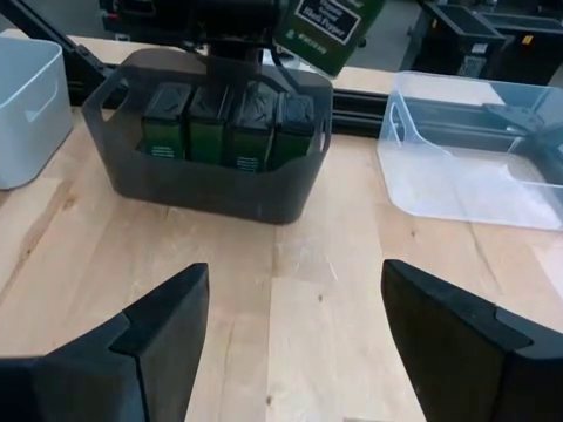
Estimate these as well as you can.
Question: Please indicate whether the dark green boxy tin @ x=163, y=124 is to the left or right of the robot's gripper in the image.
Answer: Left

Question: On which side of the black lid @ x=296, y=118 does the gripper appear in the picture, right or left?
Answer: Left

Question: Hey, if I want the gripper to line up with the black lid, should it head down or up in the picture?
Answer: Up

